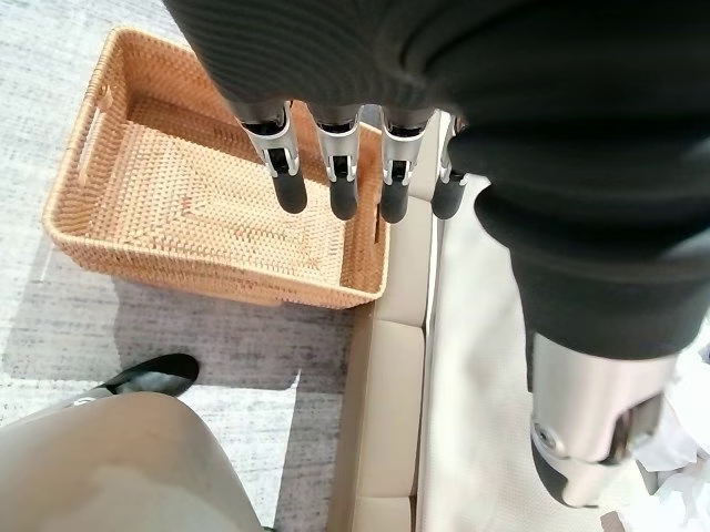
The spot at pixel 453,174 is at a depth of 140 mm.
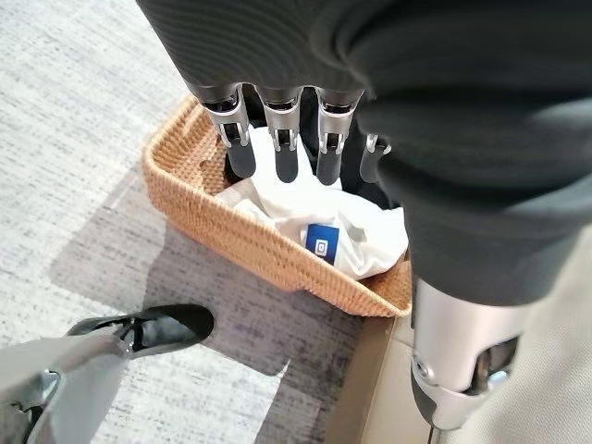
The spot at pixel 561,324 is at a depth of 326 mm.
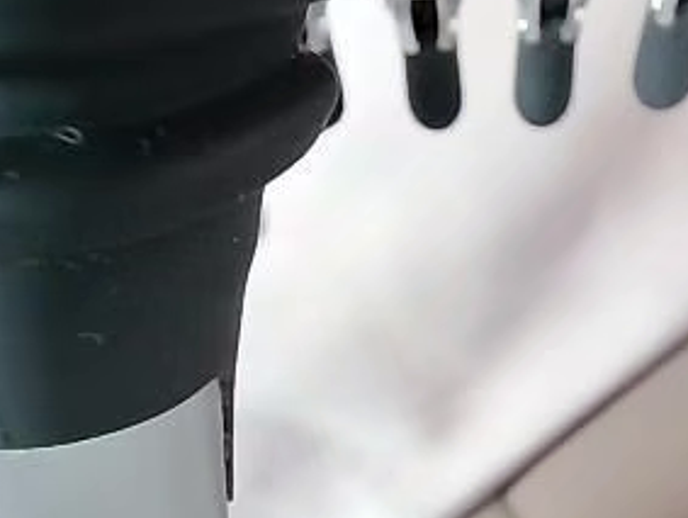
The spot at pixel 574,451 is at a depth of 382 mm.
